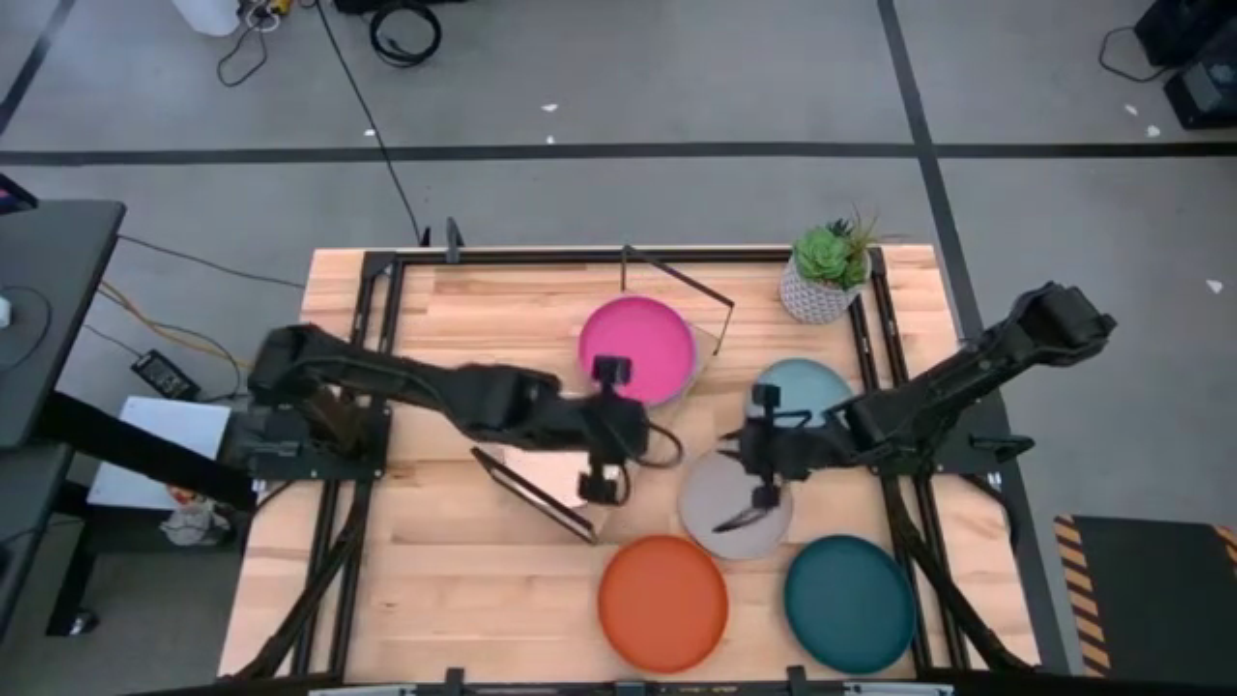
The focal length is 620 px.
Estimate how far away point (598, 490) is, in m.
0.74
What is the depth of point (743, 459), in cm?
85.4
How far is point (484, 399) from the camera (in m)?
0.63
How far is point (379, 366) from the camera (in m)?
0.63
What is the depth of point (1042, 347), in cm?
73.1
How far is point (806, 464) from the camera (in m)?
0.76
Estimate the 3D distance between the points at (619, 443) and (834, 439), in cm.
28.6
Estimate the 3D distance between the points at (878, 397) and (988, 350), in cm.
13.6
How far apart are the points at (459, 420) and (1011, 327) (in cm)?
62.1
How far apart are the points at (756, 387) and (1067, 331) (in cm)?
38.0
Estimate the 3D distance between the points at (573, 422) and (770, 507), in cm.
40.3
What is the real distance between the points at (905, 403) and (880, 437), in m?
0.05
